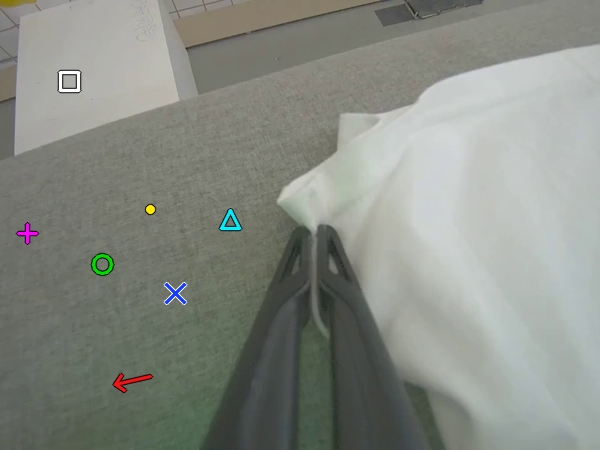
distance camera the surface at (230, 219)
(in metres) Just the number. 0.108
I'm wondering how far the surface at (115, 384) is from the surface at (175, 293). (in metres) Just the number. 0.031
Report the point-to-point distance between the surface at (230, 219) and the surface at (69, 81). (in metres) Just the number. 0.458
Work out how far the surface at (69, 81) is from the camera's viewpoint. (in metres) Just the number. 0.404
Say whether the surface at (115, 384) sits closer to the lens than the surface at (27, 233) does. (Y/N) Y
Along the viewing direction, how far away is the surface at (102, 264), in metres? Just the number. 0.105
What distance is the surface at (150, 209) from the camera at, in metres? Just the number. 0.111
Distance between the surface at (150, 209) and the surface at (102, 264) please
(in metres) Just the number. 0.024
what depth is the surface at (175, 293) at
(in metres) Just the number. 0.100
